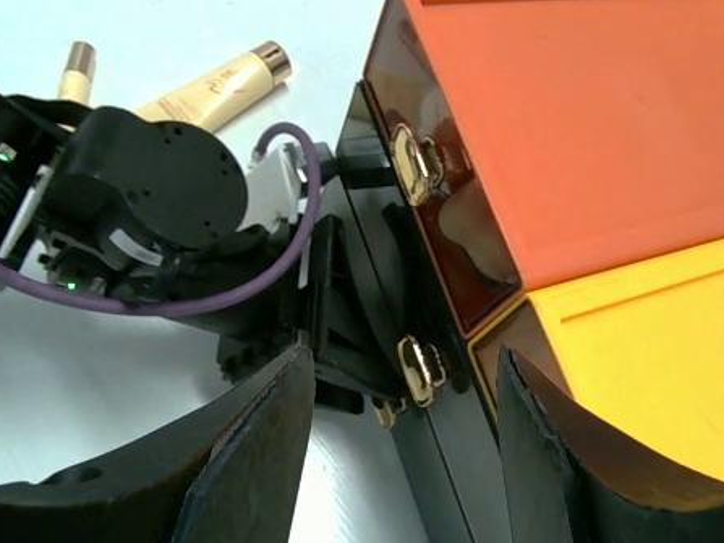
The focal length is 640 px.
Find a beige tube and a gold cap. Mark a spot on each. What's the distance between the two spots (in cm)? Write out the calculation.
Beige tube: at (221, 96), depth ~ 48.9 cm
Gold cap: at (271, 52), depth ~ 51.1 cm
Gap in the image plane ~ 5.4 cm
Depth gap = 51.1 - 48.9 = 2.2 cm
Straight-line distance = sqrt(gap in the image plane**2 + depth gap**2) = sqrt(5.4**2 + 2.2**2) = 5.8 cm
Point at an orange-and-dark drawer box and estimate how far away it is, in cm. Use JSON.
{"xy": [583, 125], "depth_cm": 30.2}
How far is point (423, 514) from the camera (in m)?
0.437
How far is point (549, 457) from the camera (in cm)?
8.7
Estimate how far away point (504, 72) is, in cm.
30.0
